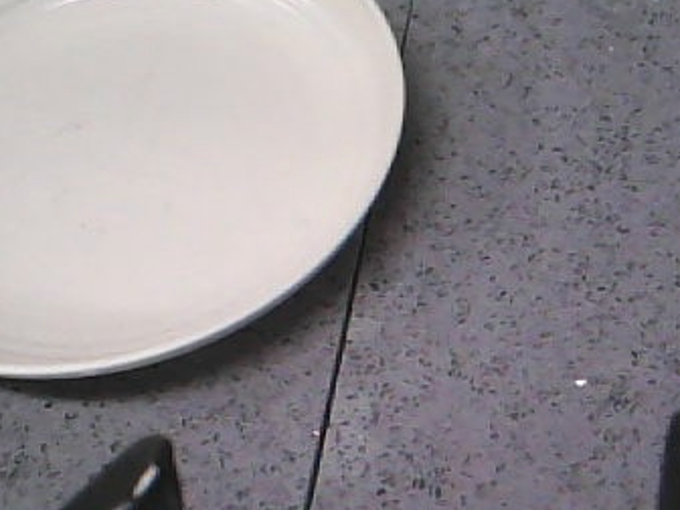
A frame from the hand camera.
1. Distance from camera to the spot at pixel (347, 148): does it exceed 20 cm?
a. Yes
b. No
a
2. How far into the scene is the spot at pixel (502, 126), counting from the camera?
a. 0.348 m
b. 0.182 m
a
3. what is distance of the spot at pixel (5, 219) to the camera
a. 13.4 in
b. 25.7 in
a
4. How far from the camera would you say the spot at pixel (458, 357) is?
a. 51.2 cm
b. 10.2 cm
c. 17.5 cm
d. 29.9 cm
d
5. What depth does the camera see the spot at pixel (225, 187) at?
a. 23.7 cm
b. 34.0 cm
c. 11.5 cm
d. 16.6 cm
b
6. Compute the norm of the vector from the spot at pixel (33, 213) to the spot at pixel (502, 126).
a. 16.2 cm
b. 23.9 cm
a
